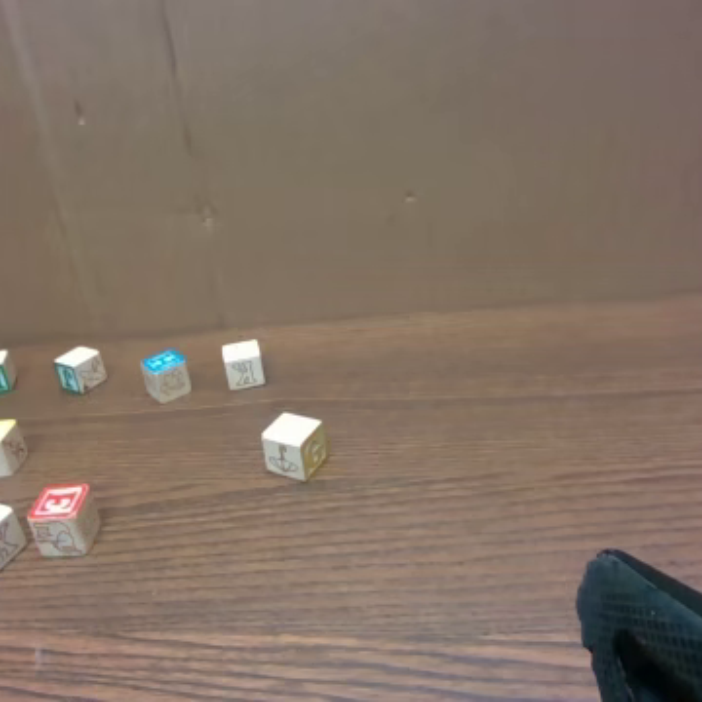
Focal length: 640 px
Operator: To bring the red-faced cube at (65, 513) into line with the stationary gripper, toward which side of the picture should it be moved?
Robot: Right
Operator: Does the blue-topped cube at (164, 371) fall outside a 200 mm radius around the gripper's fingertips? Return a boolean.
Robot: True
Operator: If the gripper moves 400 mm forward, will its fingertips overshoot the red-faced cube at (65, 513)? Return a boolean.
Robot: True
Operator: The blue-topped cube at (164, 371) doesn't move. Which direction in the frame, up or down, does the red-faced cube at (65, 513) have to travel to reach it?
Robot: Up
